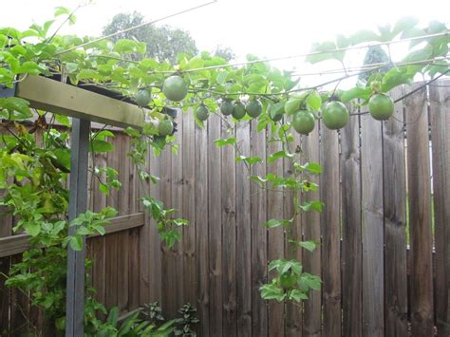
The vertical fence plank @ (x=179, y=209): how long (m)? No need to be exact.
1.6

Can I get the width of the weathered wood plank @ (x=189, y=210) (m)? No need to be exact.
0.1

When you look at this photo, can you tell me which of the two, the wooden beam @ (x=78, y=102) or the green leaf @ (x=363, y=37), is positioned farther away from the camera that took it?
wooden beam

